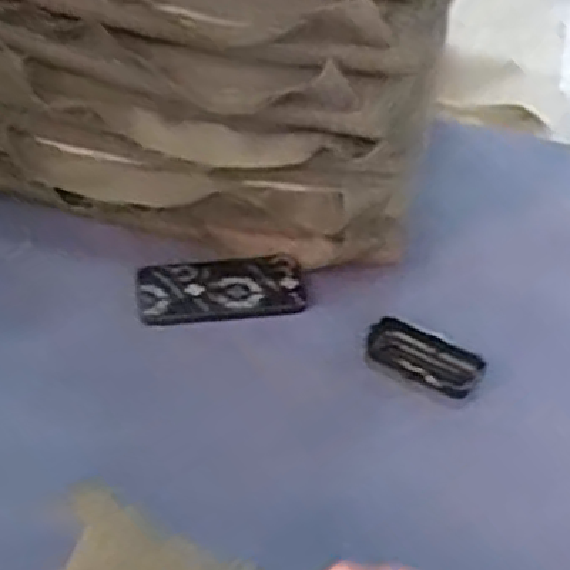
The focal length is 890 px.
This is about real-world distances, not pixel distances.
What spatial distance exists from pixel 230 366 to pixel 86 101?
0.27 m

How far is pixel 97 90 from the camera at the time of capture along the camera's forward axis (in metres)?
0.83

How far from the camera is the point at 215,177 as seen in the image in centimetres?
83.4

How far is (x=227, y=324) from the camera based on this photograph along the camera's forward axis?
830mm

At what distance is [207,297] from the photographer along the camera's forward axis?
848 mm

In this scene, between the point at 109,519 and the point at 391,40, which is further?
the point at 391,40

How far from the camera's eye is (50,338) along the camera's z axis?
2.544ft

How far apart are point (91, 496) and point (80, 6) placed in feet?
1.47

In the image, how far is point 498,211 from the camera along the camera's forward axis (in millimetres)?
979

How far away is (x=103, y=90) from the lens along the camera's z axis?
827mm

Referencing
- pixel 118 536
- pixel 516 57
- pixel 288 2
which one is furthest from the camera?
pixel 516 57

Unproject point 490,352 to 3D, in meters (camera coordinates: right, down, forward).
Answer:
(0.192, 0.063, 0.826)

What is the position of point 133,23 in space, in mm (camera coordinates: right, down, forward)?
(-128, -220, 781)

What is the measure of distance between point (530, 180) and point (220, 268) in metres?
0.39

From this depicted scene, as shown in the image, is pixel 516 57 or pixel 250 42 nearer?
pixel 250 42

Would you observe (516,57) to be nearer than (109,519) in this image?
No

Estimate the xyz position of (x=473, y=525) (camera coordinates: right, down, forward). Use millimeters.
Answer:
(149, 190, 691)

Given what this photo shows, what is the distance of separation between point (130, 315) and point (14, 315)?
102mm

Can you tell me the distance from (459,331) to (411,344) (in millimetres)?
66

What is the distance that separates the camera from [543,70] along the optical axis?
1262mm

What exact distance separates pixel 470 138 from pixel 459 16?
0.17m

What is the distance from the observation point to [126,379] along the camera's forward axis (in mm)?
766

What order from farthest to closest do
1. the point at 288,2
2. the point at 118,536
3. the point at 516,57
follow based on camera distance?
the point at 516,57 → the point at 288,2 → the point at 118,536
